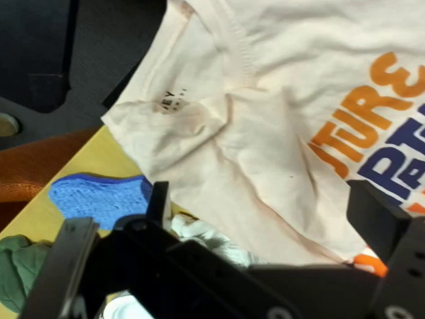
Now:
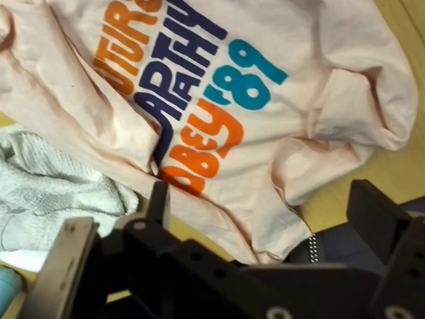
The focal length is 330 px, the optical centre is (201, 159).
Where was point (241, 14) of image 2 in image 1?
out of view
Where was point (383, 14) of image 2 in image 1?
out of view
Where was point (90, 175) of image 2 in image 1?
hidden
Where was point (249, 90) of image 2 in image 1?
out of view
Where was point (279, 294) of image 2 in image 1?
on the gripper
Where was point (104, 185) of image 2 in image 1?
hidden
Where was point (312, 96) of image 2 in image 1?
out of view
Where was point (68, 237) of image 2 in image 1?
on the gripper
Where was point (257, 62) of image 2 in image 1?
out of view
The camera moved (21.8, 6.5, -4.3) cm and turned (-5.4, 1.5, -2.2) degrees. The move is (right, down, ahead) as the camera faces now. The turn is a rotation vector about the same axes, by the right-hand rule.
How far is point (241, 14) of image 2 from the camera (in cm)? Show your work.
Same point in image 1: out of view, so can't triangulate
Depth by eye ~ 25.5 cm
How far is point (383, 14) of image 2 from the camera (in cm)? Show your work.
Same point in image 1: out of view, so can't triangulate
Depth by eye ~ 23.8 cm
